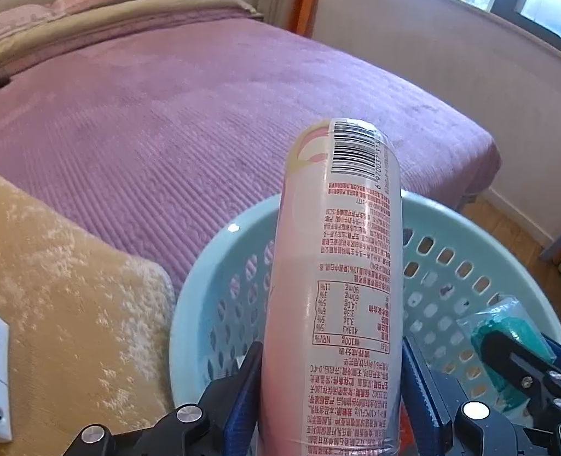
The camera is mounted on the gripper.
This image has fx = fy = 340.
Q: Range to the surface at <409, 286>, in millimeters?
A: 300 mm.
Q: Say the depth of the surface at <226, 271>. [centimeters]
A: 19.0 cm.
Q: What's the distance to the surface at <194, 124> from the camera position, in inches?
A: 24.7 in.
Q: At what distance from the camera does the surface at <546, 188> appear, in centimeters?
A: 127.3 cm.
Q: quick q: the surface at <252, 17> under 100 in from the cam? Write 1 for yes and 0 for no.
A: 1
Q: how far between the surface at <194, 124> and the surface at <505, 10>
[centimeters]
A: 161.1 cm.
